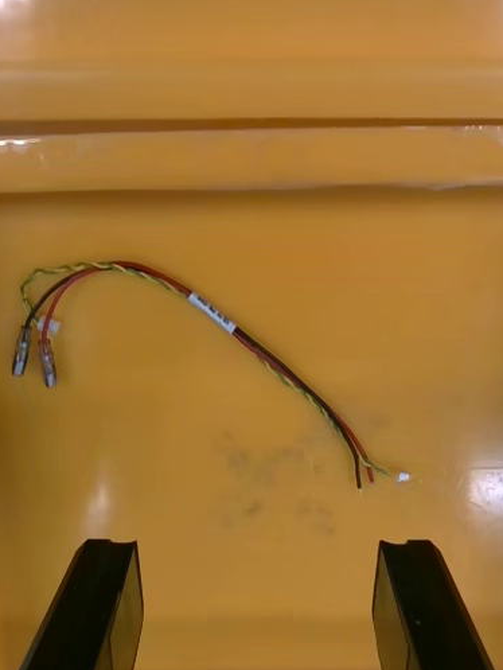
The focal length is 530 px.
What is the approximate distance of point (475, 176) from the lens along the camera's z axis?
0.142 m

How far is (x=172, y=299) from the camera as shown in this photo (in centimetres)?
22.6

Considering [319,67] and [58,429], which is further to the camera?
[58,429]

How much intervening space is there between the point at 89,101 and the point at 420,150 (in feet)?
0.294

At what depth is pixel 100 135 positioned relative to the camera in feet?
0.459

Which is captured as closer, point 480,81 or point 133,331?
point 480,81

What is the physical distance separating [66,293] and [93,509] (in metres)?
0.110

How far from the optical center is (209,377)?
23.9 centimetres

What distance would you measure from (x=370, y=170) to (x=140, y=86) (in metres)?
0.065

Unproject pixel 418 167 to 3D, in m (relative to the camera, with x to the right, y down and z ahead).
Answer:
(0.046, -0.046, 0.142)

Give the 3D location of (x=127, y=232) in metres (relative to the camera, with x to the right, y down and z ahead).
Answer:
(-0.051, -0.042, 0.216)

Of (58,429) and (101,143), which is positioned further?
(58,429)

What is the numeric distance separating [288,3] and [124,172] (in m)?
0.097

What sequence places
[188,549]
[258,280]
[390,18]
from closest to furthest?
[390,18], [258,280], [188,549]

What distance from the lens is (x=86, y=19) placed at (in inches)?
7.32

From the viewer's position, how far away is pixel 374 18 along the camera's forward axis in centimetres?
18.4

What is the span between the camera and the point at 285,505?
0.264 m

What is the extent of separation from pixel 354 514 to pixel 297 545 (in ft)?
0.109

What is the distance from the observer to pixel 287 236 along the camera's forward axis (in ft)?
0.706

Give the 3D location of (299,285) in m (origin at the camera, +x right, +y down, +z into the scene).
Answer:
(0.020, -0.021, 0.223)

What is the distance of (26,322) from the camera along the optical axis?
0.755 ft

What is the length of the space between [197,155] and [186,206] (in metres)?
0.071

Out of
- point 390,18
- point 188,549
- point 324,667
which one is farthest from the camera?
point 324,667
